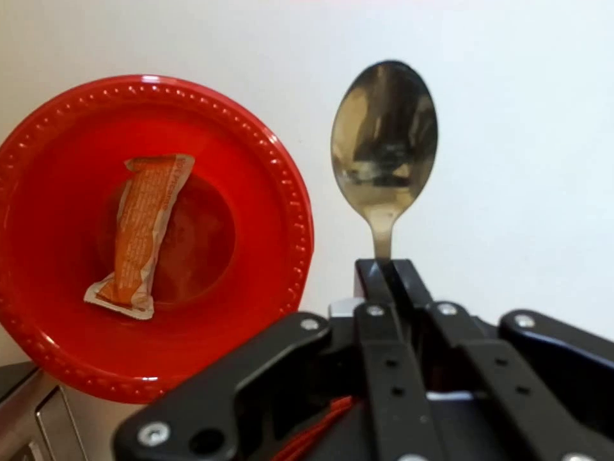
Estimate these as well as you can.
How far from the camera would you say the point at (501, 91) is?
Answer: The depth is 276 mm.
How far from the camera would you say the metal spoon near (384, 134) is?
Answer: The depth is 168 mm.
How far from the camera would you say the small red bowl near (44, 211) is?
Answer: The depth is 218 mm.
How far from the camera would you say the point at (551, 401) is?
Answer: The depth is 85 mm.
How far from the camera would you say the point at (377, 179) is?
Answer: The depth is 172 mm.
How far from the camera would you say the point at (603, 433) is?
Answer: The depth is 101 mm.
